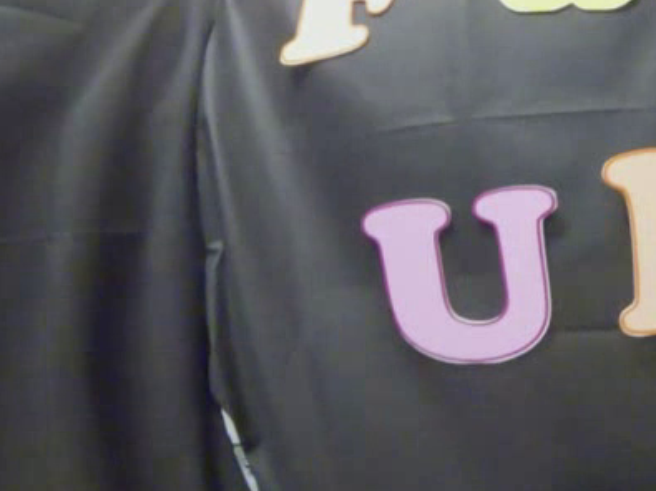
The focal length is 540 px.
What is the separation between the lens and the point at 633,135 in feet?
2.482

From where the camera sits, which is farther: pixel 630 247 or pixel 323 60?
pixel 323 60

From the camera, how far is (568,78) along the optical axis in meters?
0.815

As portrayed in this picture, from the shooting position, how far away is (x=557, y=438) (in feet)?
2.510

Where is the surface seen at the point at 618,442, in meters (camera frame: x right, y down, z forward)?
(0.443, 0.361, 0.716)

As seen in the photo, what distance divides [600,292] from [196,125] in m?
0.875

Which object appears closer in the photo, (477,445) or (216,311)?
(477,445)

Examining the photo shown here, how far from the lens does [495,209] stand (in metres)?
0.839

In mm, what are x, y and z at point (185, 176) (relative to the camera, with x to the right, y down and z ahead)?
(-299, -160, 1071)

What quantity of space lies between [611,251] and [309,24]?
2.596 feet

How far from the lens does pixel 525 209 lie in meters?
0.817

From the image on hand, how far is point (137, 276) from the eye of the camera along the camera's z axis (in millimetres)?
940

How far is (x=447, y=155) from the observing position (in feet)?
2.921

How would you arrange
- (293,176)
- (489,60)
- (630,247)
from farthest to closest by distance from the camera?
1. (293,176)
2. (489,60)
3. (630,247)

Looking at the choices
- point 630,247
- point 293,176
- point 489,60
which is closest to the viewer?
point 630,247

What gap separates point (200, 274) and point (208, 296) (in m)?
0.050

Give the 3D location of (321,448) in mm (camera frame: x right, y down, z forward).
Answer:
(-36, 414, 950)

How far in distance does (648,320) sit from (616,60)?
20.20 inches

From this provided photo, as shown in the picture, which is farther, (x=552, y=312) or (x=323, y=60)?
(x=323, y=60)

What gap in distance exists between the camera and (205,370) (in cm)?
100.6

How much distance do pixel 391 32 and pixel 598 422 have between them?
0.882 metres

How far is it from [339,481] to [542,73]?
0.901 meters

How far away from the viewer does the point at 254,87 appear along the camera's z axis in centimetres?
107.4
